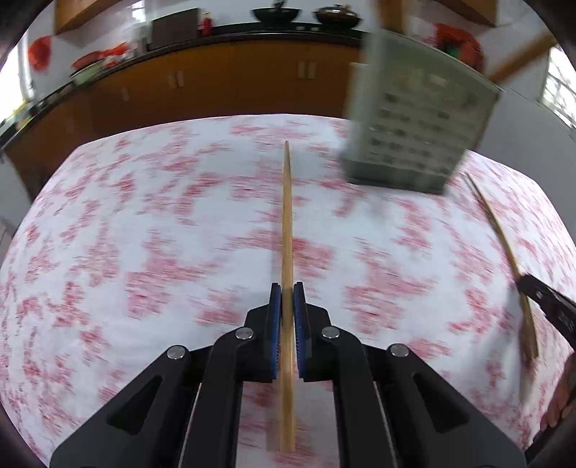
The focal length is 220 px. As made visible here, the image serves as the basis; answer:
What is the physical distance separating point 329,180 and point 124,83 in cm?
157.8

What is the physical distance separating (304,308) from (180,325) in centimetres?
7.9

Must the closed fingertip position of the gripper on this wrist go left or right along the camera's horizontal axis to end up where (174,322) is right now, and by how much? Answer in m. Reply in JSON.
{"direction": "left", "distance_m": 0.068}

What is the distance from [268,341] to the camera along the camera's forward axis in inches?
2.80

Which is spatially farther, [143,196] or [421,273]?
[143,196]

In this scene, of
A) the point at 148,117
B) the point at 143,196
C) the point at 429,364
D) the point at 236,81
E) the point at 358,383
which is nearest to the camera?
the point at 358,383

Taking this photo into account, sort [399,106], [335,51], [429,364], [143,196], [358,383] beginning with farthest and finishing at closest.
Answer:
[335,51]
[143,196]
[399,106]
[429,364]
[358,383]

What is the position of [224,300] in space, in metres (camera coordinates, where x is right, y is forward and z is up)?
(-0.038, 0.128, -0.040)

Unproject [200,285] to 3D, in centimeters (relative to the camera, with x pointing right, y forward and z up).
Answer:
(-5.6, 13.2, -3.3)

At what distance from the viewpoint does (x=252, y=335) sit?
7.2cm

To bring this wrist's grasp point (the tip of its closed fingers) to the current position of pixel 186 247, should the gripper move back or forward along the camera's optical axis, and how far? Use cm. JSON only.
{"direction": "forward", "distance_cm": 1.9}

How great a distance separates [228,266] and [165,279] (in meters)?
0.046

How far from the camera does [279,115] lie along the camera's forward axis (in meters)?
0.288

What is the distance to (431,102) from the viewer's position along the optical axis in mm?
127

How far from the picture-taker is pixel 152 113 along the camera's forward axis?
111.1cm

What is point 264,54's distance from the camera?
91.7cm

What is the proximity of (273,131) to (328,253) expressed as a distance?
183mm

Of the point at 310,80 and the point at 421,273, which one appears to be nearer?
the point at 421,273

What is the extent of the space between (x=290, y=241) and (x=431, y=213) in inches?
5.71

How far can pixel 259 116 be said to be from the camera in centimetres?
28.2

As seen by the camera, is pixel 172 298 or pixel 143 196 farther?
pixel 143 196

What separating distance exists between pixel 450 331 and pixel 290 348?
0.114 meters

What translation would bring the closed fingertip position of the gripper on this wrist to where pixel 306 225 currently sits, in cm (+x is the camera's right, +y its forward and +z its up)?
(1.5, 3.6, 4.1)

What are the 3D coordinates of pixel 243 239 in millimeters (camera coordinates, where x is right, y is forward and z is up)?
(-31, 156, -4)

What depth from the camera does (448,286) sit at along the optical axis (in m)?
0.136

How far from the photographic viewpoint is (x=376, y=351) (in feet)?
0.219

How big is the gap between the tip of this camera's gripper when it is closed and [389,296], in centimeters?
6.8
